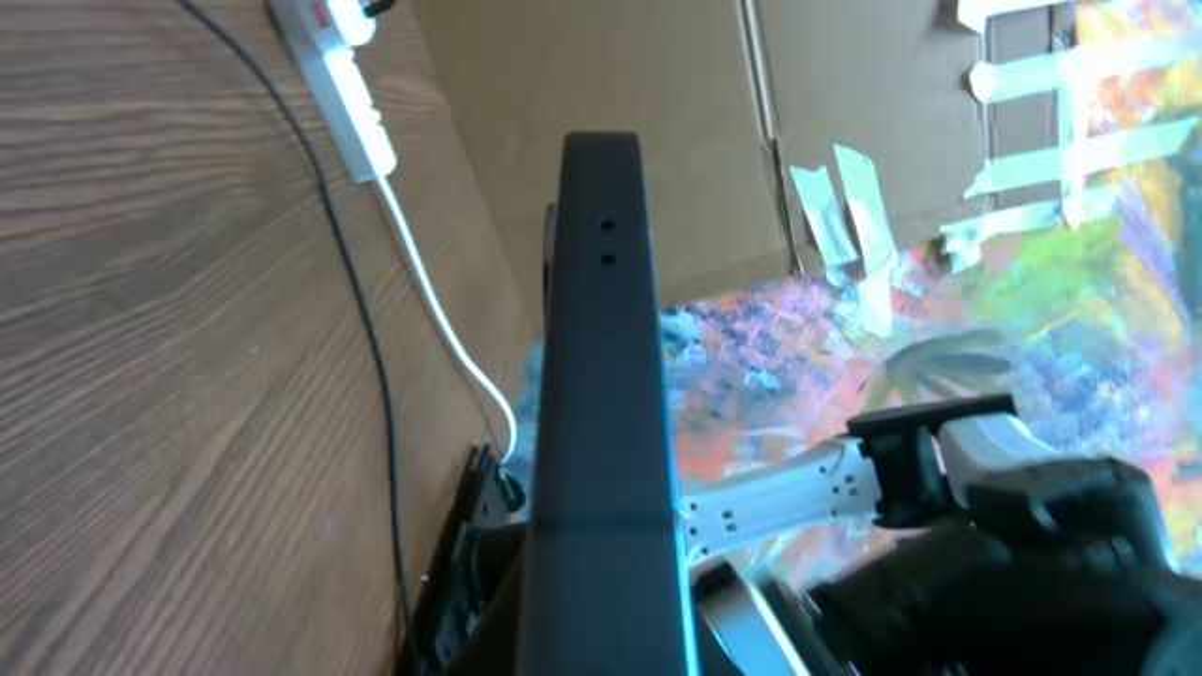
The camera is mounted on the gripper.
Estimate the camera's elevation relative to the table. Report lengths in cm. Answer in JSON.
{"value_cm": 24.2}
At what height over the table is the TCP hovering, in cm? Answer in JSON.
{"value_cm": 22.0}
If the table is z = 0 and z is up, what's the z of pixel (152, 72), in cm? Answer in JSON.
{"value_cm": 0.0}
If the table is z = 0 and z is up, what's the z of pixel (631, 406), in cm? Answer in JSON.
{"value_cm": 23.4}
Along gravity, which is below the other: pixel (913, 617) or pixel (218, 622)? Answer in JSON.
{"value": "pixel (218, 622)"}
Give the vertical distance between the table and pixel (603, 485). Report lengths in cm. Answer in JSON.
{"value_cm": 22.9}
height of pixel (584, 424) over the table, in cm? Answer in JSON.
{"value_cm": 22.8}
